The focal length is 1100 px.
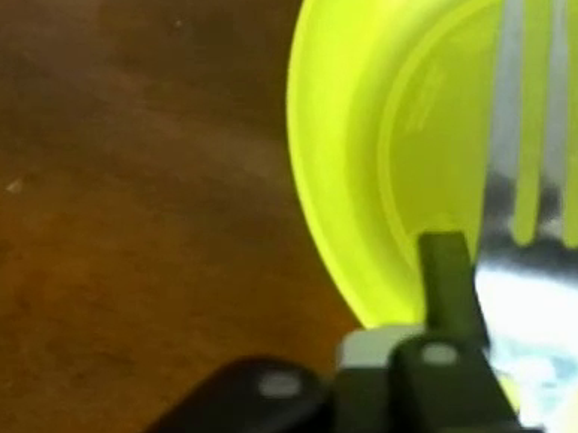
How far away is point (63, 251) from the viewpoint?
22.7cm

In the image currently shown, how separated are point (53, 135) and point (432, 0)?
0.273 ft

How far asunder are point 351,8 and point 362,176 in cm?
3.6

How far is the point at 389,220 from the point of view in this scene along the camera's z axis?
0.225m

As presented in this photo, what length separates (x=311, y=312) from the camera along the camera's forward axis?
225 mm

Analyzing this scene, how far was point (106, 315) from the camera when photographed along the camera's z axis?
225 millimetres

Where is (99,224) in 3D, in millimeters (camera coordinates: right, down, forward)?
(-39, 2, 228)

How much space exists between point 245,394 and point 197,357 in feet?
0.352

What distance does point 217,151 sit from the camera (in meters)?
0.230

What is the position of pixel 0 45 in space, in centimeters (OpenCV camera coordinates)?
(-6.0, -3.6, 23.4)

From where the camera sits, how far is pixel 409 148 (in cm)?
22.8

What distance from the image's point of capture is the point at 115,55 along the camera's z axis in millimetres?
233

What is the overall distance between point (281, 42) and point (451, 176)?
0.046 meters

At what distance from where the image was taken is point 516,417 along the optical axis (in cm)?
11.2

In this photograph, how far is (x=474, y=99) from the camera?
8.99 inches

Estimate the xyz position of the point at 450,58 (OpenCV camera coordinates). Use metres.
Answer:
(0.034, -0.033, 0.230)

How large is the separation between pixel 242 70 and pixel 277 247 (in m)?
0.038
